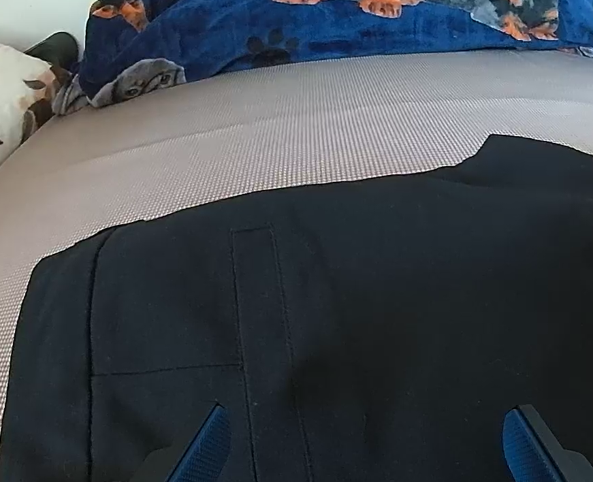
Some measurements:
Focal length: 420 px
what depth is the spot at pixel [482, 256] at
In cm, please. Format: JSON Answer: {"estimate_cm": 17.2}
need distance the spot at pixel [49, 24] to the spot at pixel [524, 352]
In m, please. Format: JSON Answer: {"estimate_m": 0.821}
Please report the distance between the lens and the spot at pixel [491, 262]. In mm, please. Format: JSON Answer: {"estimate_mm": 170}
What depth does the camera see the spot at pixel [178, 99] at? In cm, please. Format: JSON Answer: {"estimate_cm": 45.8}
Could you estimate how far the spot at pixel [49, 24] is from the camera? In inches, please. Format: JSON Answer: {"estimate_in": 23.0}
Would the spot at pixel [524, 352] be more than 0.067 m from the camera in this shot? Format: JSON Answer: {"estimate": true}
